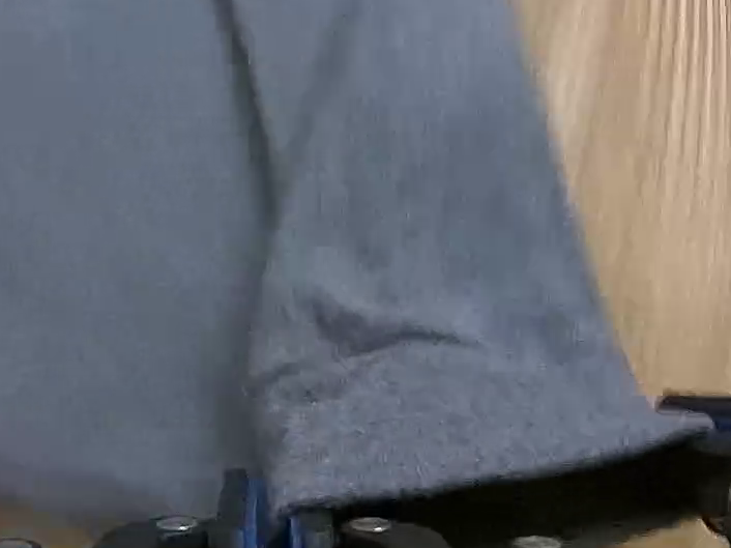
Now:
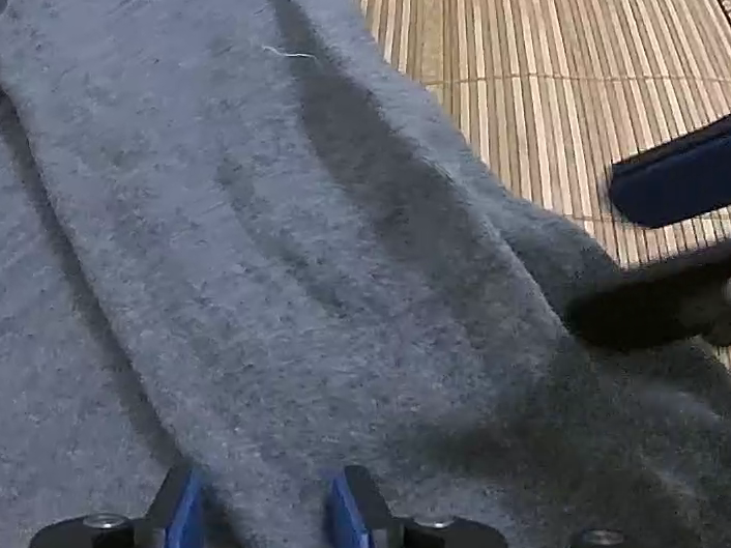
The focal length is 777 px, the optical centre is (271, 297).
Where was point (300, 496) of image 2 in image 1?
[348, 144]
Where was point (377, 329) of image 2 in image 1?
[419, 70]
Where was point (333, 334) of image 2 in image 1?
[392, 66]
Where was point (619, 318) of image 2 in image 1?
moved
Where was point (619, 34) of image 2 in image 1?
out of view
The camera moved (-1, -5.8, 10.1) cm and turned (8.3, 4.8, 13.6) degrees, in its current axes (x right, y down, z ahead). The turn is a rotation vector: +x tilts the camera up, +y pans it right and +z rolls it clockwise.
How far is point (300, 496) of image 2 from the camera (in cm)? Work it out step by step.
Same point in image 1: (348, 144)
Lens distortion: small
Without the rotation = (348, 144) rotated by (-8.3, -4.8, -13.6) degrees = (258, 252)
Disparity in y = 252 - 496 = -244 px
Pixels from centre = 252 - 297 = -45 px
Depth = (focal length * move down - pixels from centre * move ahead) / disparity = (777 * (-5.8) - (-45) * 10.1) / (-244) = (-4506.6 - (-454.5)) / (-244) = -4052.1 / (-244) = 16.6 cm
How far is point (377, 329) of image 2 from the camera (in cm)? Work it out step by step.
Same point in image 1: (419, 70)
Lens distortion: too large to triangulate
Depth ~ 18.1 cm
